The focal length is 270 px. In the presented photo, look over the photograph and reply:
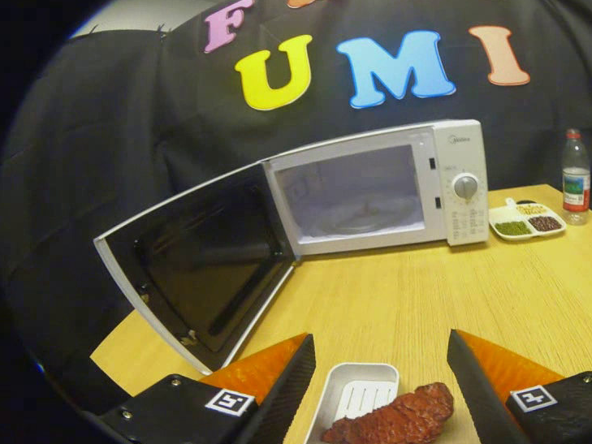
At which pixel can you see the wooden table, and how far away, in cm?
[545,295], 20.5 cm

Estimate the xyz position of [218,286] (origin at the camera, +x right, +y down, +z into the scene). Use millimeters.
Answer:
(-112, 97, 350)

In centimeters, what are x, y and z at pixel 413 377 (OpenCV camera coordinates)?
(10.3, 17.9, 20.3)

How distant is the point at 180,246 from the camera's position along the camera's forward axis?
0.306m

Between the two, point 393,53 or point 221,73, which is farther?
point 221,73

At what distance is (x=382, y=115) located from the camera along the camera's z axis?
74.1 centimetres

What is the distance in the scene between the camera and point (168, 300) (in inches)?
10.34

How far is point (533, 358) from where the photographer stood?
5.70 inches

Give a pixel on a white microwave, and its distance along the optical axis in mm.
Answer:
[415,186], 414 mm

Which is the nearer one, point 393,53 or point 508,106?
point 508,106

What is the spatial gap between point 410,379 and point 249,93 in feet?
3.409

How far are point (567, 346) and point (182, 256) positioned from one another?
444 millimetres

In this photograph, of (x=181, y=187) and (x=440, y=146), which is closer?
(x=440, y=146)

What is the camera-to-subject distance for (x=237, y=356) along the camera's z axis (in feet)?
1.067

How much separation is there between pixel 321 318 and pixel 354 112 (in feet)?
2.336

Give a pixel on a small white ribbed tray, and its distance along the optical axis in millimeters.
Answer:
[352, 401], 203 millimeters

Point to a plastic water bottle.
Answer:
[576,178]

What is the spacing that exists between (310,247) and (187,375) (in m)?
0.377

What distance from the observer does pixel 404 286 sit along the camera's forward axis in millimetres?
351

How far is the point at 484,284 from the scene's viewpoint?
0.281 meters

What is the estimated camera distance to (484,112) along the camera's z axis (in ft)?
1.949
